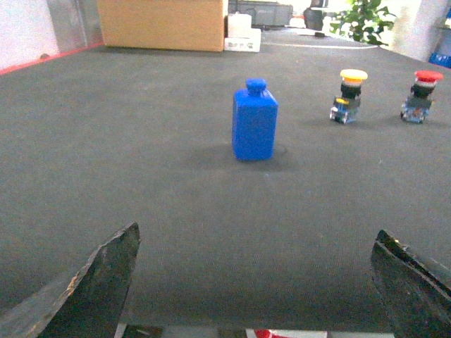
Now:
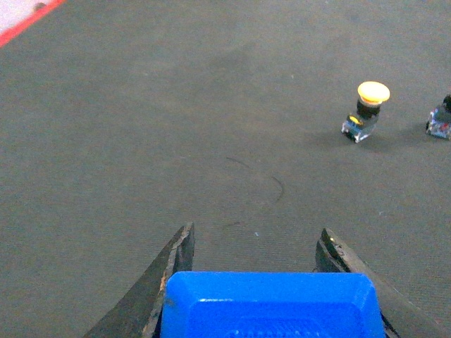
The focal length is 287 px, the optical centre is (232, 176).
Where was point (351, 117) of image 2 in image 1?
[337, 100]
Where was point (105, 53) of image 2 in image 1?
[105, 79]
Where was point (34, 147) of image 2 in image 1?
[32, 125]
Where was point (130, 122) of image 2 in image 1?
[131, 113]
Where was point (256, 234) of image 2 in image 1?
[266, 175]
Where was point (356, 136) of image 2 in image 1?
[343, 118]
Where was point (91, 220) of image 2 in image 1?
[92, 168]
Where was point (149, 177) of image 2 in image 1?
[152, 142]
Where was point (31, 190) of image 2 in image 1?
[27, 150]
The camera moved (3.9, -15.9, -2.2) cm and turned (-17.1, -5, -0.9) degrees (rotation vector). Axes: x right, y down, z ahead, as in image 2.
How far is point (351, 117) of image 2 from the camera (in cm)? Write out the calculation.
In image 1: (337, 100)
Lens distortion: small
Corrected for the turn = (337, 100) rotated by (17.1, 5, 0.9) degrees = (386, -6)
Shift in y = -6 − 117 = -123 px
Pixels from centre = -6 − 176 = -182 px
Depth = (focal length × move down − pixels from centre × move ahead) / shift = (287 × (-15.9) − (-182) × (-2.2)) / (-123) = (-4563.3 − 400.4) / (-123) = -4963.7 / (-123) = 40.4 cm
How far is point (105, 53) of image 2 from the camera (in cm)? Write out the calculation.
In image 1: (105, 79)
Lens distortion: small
Corrected for the turn = (105, 79) rotated by (17.1, 5, 0.9) degrees = (119, -27)
Shift in y = -27 − 53 = -80 px
Pixels from centre = -27 − 176 = -203 px
Depth = (focal length × move down − pixels from centre × move ahead) / shift = (287 × (-15.9) − (-203) × (-2.2)) / (-80) = (-4563.3 − 446.6) / (-80) = -5009.9 / (-80) = 62.6 cm
